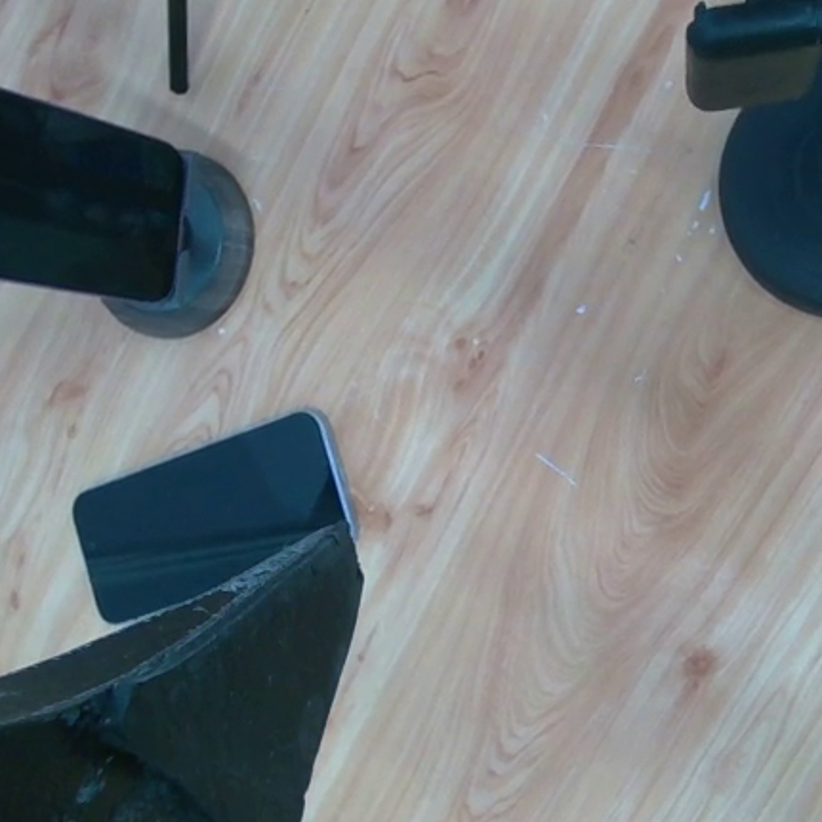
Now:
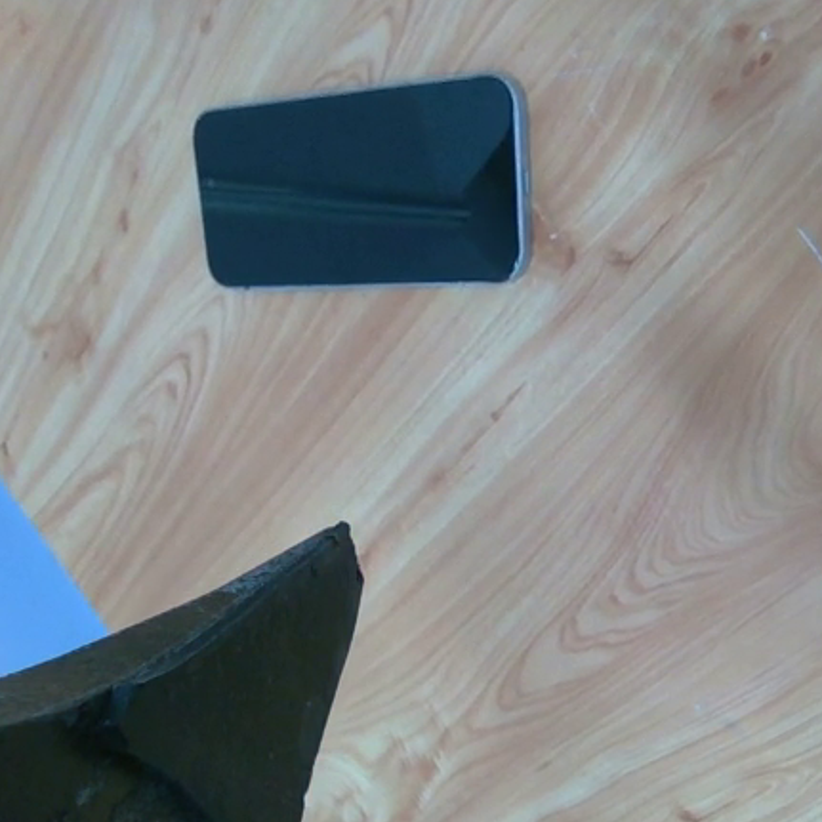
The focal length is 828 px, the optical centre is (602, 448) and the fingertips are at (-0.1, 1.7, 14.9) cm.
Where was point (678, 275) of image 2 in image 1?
[466, 509]
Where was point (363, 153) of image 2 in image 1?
[215, 491]
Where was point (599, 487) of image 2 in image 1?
[455, 685]
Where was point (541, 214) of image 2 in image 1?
[358, 496]
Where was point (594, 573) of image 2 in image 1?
[470, 757]
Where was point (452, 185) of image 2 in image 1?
[299, 510]
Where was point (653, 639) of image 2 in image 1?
[531, 796]
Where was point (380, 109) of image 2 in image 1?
[221, 457]
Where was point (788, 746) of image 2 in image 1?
out of view
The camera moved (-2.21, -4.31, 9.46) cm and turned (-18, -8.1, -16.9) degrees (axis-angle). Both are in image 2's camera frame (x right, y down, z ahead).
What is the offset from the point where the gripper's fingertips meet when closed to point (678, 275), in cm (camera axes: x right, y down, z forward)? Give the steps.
Match in image 1: (466, 509)
Lens distortion: small
With the camera's turn undone = (466, 509) rotated by (18, 8.1, 16.9) degrees = (608, 223)
Shift in x = 608 - 678 = -70 px
Pixels from centre = 608 - 602 = 6 px
Depth = (focal length * move right - pixels from centre * move ahead) / shift = (828 * (-2.21) - 6 * 9.46) / (-70) = (-1829.88 - 56.76) / (-70) = -1886.64 / (-70) = 27.0 cm
Right of the camera = (x - centre x) * depth / focal length = (678 - 602) * 27.0 / 828 = 2.5 cm
Down from the camera = (y - centre y) * depth / focal length = (275 - 448) * 27.0 / 828 = -5.6 cm
Offset = (right, down, depth) - fingertips = (2.5, -5.6, 27.0) - (-0.1, 1.7, 14.9) = (2.6, -7.3, 12.1) cm
Is that point where the fingertips would close? no
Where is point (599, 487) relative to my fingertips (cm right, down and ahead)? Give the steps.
Match in image 1: (455, 685)
Lens distortion: small
With the camera's turn undone = (455, 685) rotated by (18, 8.1, 16.9) degrees = (554, 387)
Shift in y = 387 - 487 = -100 px
Pixels from centre = 387 - 448 = -61 px
Depth = (focal length * move down - pixels from centre * move ahead) / shift = (828 * (-4.31) - (-61) * 9.46) / (-100) = (-3568.68 - (-577.06)) / (-100) = -2991.62 / (-100) = 29.9 cm
Right of the camera = (x - centre x) * depth / focal length = (599 - 602) * 29.9 / 828 = -0.1 cm
Down from the camera = (y - centre y) * depth / focal length = (487 - 448) * 29.9 / 828 = 1.4 cm
Offset = (right, down, depth) - fingertips = (-0.1, 1.4, 29.9) - (-0.1, 1.7, 14.9) = (0.0, -0.3, 15.0) cm
Is that point where the fingertips would close? no
